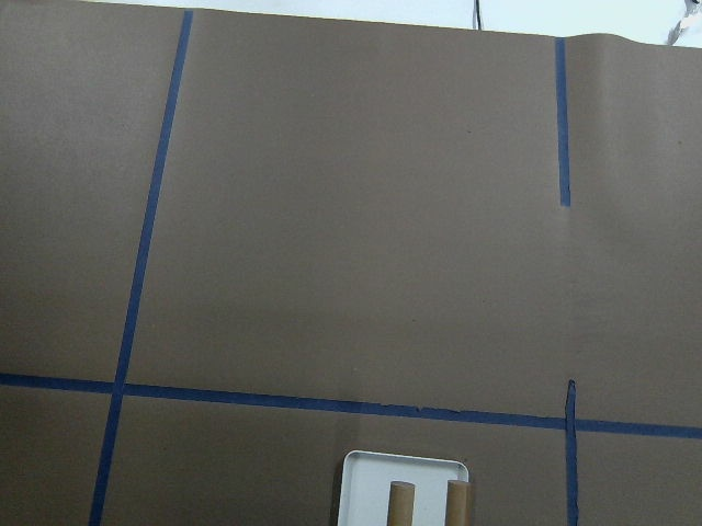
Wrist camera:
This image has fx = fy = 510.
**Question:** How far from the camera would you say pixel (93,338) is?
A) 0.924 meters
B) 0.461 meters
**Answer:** B

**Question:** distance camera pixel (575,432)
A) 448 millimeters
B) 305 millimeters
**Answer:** A

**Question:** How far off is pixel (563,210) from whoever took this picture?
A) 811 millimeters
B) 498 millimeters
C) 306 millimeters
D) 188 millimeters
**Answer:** B

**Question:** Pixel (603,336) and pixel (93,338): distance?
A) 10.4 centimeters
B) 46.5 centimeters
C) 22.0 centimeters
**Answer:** B

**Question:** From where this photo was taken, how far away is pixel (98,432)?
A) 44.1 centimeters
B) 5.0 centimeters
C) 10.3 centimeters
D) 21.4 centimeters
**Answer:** A

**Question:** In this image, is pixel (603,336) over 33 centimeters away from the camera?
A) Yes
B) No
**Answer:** A

